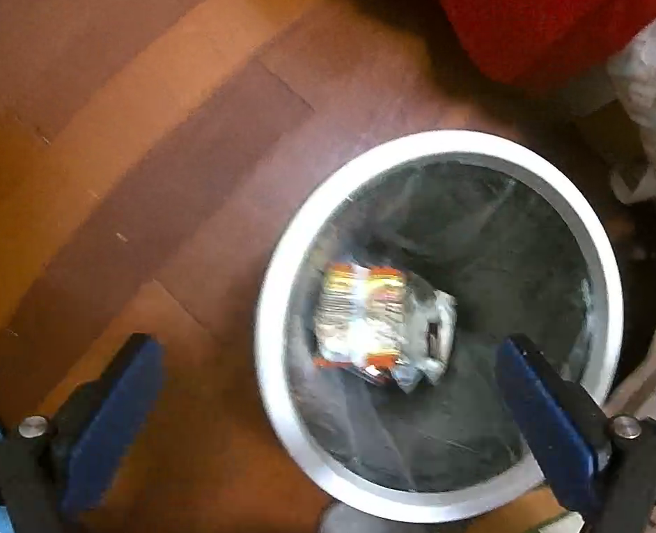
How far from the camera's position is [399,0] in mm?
519

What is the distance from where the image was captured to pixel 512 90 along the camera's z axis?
528mm

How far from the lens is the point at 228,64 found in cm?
49.4

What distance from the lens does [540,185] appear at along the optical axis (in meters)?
0.249

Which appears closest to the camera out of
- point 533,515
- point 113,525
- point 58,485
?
point 58,485

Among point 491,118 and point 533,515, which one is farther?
point 491,118

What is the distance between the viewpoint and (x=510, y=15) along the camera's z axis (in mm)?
361

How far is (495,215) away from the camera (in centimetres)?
30.6

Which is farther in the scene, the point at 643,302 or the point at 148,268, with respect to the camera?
the point at 643,302

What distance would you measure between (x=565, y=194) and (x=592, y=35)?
219 millimetres

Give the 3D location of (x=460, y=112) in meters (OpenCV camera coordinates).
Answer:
(0.177, -0.200, 0.519)

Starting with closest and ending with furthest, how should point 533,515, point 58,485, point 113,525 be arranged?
point 58,485 < point 533,515 < point 113,525

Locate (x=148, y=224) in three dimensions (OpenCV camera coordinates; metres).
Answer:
(-0.214, -0.046, 0.478)

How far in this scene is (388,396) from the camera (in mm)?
421

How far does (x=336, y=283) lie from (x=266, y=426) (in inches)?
8.68

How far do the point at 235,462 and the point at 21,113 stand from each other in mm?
553

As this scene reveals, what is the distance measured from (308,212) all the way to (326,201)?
0.011 meters

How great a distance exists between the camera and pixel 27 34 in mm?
467

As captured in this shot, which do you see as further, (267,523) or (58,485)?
(267,523)

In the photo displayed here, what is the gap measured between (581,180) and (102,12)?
2.451 feet

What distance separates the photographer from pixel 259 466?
1.566ft

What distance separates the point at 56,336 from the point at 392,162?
470 millimetres

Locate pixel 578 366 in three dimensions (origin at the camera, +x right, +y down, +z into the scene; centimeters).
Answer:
(17.7, 7.6, 26.3)
